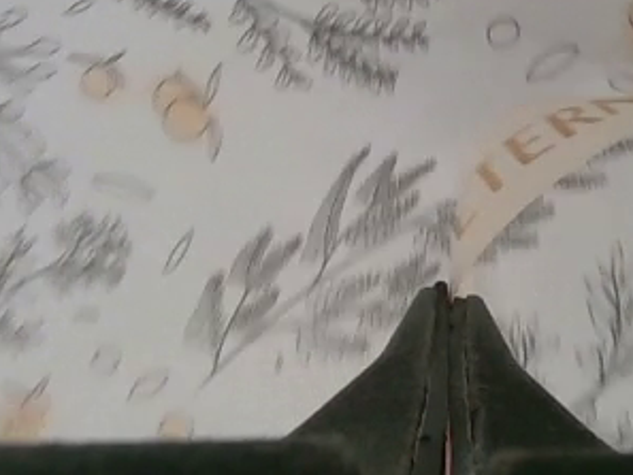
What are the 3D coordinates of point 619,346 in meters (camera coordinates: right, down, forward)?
(0.064, 0.023, 0.170)

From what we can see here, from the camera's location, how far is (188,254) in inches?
7.58

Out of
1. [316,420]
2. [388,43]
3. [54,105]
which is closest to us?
[316,420]

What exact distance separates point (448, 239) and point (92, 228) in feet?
0.262

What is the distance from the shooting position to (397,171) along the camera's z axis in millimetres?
174

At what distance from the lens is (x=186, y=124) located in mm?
185

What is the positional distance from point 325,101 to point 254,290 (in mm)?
45

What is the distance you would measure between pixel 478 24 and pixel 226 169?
62 millimetres

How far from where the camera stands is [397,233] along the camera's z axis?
7.00 inches

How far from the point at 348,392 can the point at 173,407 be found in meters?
0.113

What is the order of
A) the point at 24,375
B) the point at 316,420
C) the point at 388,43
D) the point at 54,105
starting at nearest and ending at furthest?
the point at 316,420
the point at 388,43
the point at 54,105
the point at 24,375

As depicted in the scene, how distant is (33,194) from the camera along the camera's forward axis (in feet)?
0.653

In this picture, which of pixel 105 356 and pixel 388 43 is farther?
pixel 105 356

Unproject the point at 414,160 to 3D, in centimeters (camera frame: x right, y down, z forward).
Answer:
(2.0, -1.6, 17.3)

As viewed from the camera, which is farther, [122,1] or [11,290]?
[11,290]

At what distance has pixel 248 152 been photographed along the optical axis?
18.2 centimetres

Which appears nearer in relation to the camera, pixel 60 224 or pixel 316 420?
pixel 316 420

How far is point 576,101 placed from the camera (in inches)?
6.30

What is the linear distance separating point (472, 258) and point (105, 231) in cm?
8.2

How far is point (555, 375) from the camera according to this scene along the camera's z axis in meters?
0.176

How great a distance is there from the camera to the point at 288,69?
6.89 inches

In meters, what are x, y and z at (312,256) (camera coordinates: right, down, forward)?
(0.000, 0.004, 0.184)

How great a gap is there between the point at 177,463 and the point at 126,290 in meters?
0.167
